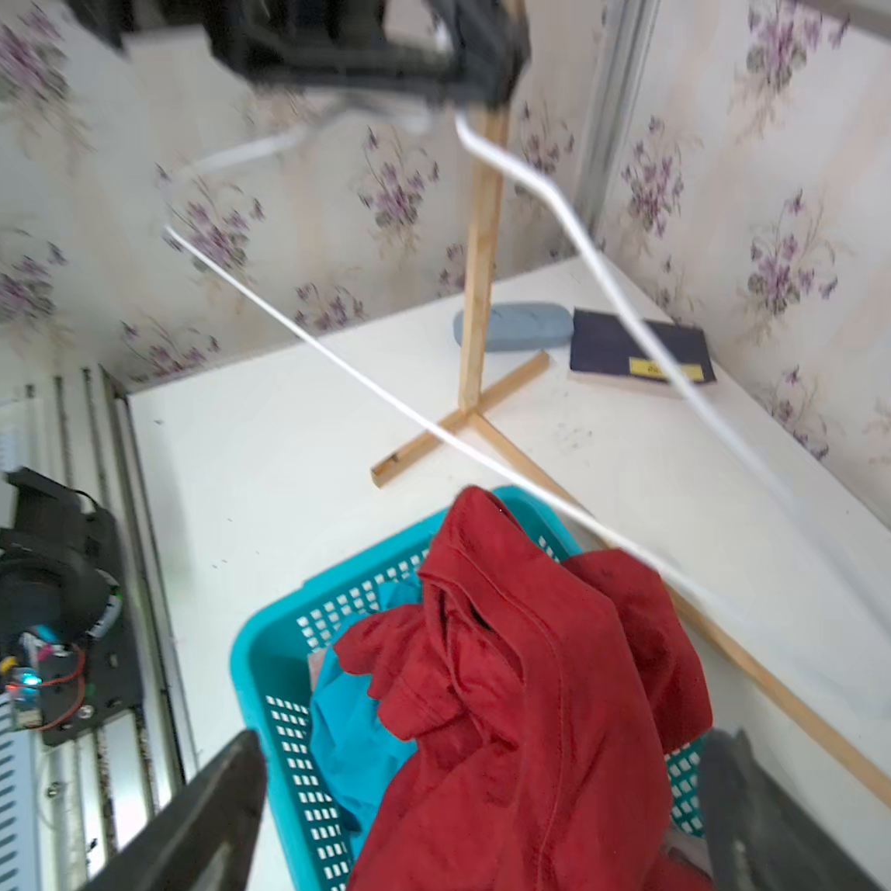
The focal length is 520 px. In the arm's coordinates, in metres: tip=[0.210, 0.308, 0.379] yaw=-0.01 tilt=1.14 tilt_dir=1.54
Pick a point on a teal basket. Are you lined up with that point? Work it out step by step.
Teal basket: pixel (296, 625)
Spot straight below the gripper: (453, 857)
Gap right in the picture ≈ -0.121 m
Gap up in the picture ≈ 0.134 m
Picture right, in the arm's axes = (cos(yaw), sin(yaw)) = (cos(-0.01), sin(-0.01)) = (1.000, -0.010)
Picture up, in the arm's axes = (-sin(yaw), cos(yaw)) = (0.010, 1.000)
Move = gap right × picture right + gap up × picture up = -0.121 × (1.000, -0.010) + 0.134 × (0.010, 1.000) = (-0.120, 0.135) m
New position = tip + move = (0.210, 0.308) + (-0.120, 0.135) = (0.090, 0.443) m
Length of the move = √((-0.120)² + 0.135²) = 0.181 m
Lined up (within 0.02 m)? 0.181 ≥ 0.02, so no
